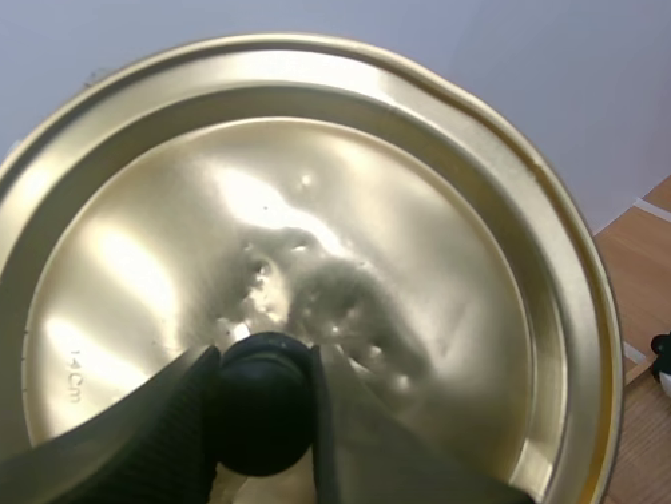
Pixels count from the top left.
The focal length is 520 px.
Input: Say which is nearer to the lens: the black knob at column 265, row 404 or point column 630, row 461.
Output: the black knob at column 265, row 404
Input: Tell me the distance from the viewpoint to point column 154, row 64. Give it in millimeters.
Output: 143 mm
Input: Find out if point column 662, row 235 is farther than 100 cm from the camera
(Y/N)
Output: N
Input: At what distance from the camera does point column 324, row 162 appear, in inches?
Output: 6.0 in
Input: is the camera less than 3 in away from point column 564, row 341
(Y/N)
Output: N
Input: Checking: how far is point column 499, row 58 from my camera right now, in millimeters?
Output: 432 mm
